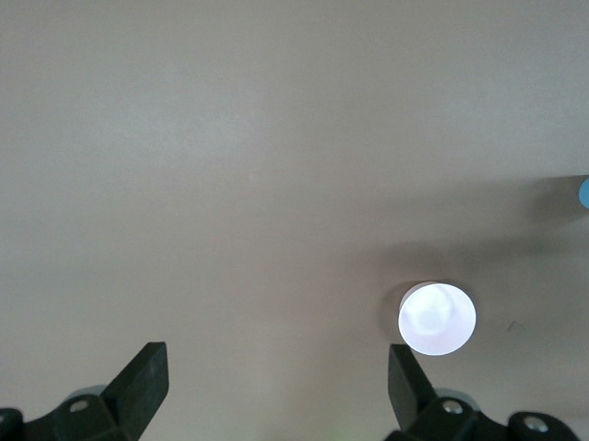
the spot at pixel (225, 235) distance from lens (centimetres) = 62
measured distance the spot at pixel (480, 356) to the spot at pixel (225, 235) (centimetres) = 48
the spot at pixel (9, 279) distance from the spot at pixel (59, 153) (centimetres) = 24
